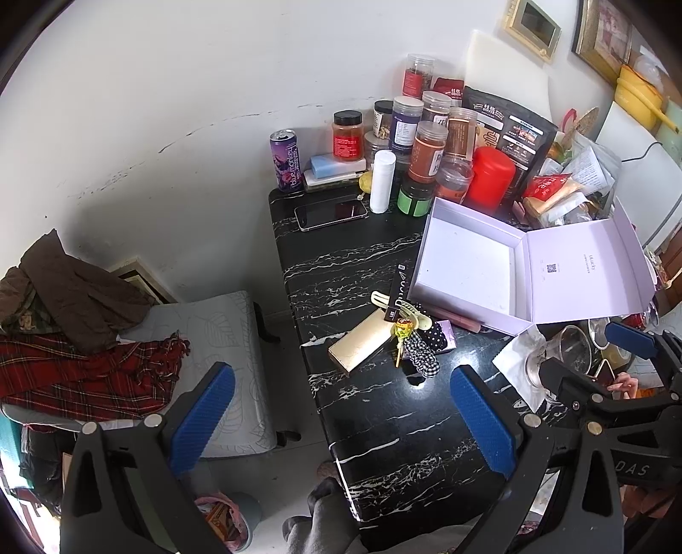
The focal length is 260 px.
| measured depth of the phone near (330, 211) | 53.5 cm. |
| measured depth of the white bottle near (381, 181) | 46.5 cm. |
| measured depth of the spot at (456, 489) | 27.5 cm. |
| measured depth of the purple can near (286, 160) | 49.2 cm. |
| measured depth of the spot at (345, 400) | 35.5 cm. |
| measured depth of the black marble table near (383, 426) | 33.4 cm. |
| the lollipop near (400, 333) range from camera | 35.1 cm. |
